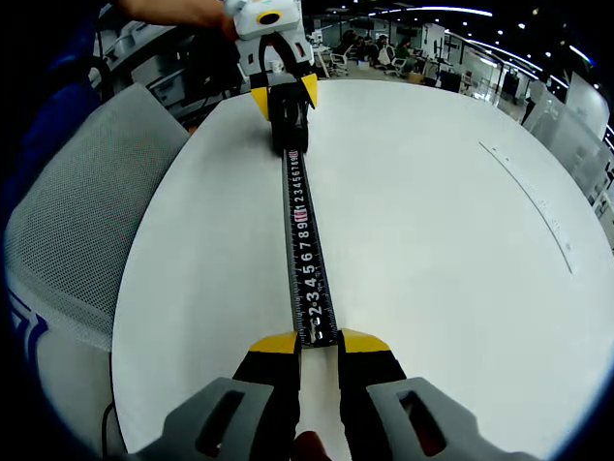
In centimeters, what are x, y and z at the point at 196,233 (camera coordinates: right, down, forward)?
(-11.6, 0.3, 19.3)

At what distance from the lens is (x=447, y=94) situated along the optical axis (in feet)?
1.608

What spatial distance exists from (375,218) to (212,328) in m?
0.169

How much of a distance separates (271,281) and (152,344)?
0.133 metres

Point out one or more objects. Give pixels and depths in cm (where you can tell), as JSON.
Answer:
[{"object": "white power strip", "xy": [535, 199]}, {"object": "case", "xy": [285, 104], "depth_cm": 21.3}, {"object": "grey mesh chair", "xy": [84, 231]}]

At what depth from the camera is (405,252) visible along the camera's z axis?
0.522ft

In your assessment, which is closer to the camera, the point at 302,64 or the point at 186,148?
the point at 302,64

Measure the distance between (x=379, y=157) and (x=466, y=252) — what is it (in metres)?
0.156

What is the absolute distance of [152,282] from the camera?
163mm

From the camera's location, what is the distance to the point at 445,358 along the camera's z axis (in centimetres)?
10.2

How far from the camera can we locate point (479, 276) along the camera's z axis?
134 mm

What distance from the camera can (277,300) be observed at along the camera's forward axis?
146mm

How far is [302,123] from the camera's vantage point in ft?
0.725

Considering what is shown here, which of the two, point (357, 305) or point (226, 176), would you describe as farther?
point (226, 176)

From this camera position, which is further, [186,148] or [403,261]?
[186,148]

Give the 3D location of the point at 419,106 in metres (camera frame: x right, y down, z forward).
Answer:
(0.267, -0.303, 0.374)

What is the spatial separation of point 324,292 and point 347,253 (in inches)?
1.90

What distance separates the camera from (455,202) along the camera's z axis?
187mm
